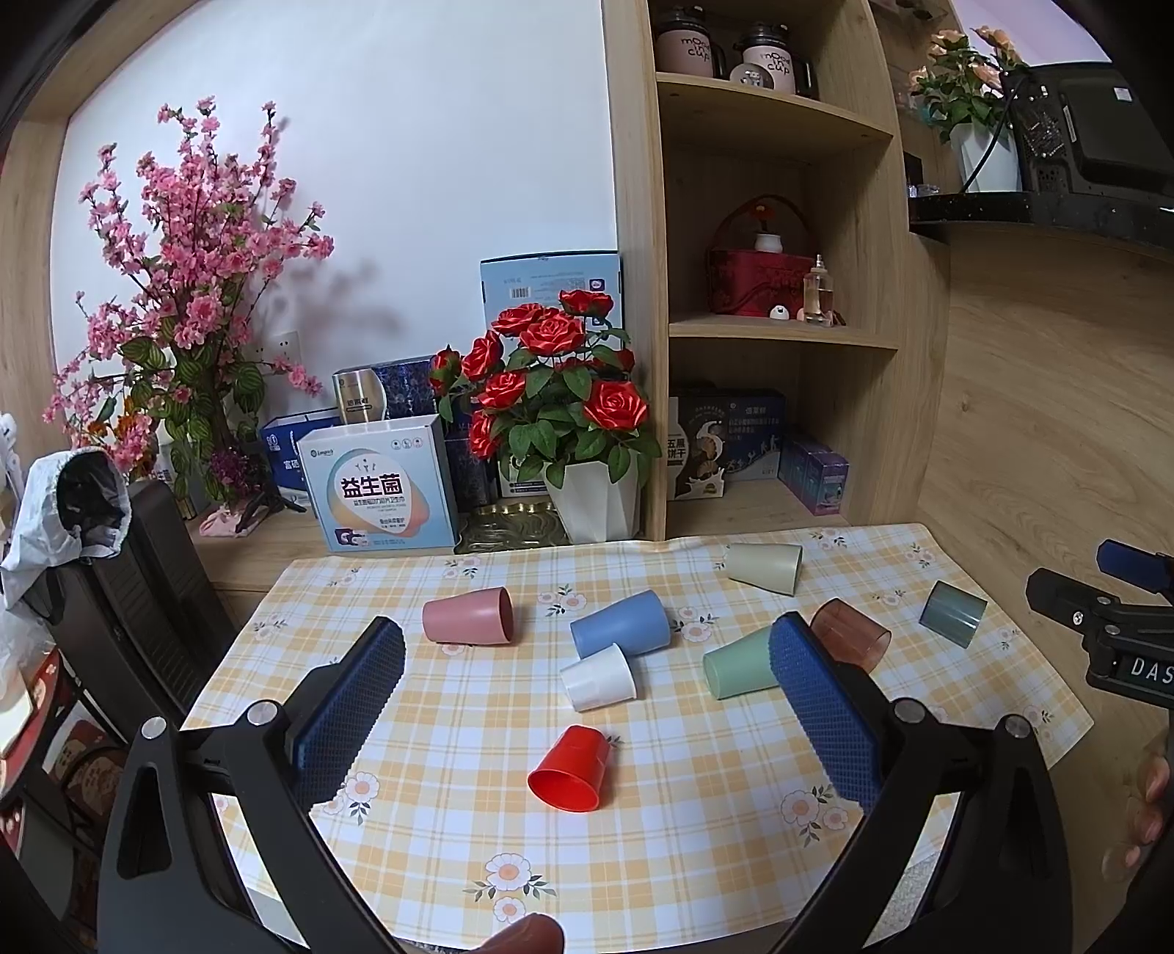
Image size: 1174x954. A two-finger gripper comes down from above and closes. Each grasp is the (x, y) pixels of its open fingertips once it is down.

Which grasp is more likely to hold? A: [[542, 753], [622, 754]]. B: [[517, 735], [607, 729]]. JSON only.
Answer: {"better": "A", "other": "slips"}

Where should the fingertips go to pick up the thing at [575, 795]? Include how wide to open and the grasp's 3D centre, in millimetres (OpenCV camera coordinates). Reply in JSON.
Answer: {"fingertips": [[522, 769], [619, 759]], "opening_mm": 87, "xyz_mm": [-12, 248, 348]}

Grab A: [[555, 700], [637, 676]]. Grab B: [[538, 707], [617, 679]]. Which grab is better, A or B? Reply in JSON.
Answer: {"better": "A", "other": "finger_hits_object"}

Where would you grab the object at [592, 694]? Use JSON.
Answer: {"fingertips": [[591, 652], [605, 712]]}

